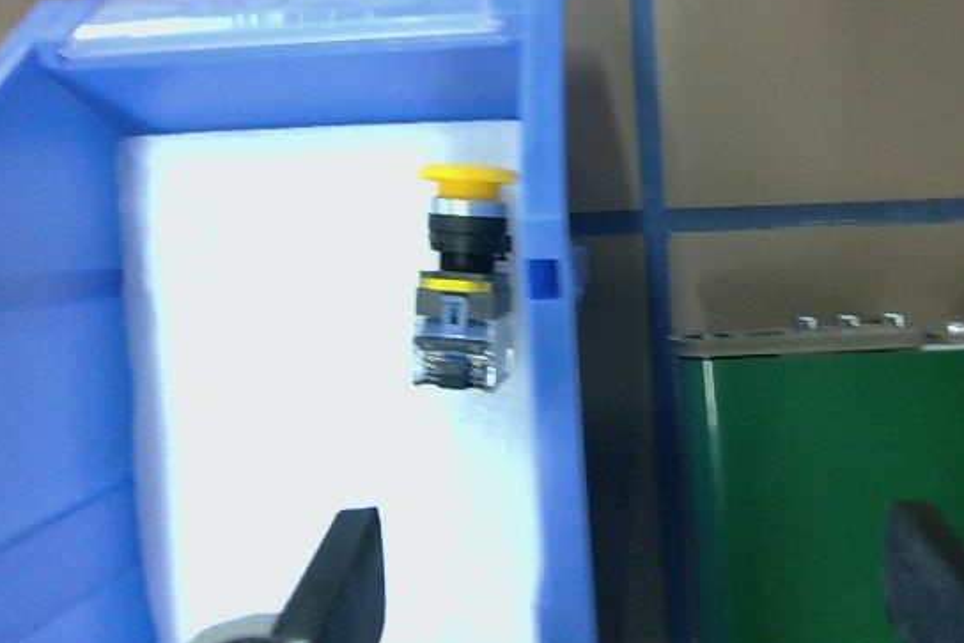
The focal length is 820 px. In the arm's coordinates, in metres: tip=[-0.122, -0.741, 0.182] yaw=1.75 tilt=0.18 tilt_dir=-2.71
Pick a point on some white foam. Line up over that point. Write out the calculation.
White foam: pixel (277, 245)
Where the gripper would land: (618, 393)
Gap right in the picture ≈ -0.132 m
Gap up in the picture ≈ 0.064 m
Picture right, in the arm's axes = (cos(yaw), sin(yaw)) = (cos(1.75), sin(1.75)) = (-0.178, 0.984)
Picture up, in the arm's axes = (-sin(yaw), cos(yaw)) = (-0.984, -0.178)
Move = gap right × picture right + gap up × picture up = -0.132 × (-0.178, 0.984) + 0.064 × (-0.984, -0.178) = (-0.039, -0.141) m
New position = tip + move = (-0.122, -0.741) + (-0.039, -0.141) = (-0.161, -0.882) m
Distance to move = √((-0.039)² + (-0.141)²) = 0.146 m
Lined up to begin with (within 0.02 m)? 0.146 ≥ 0.02, so no
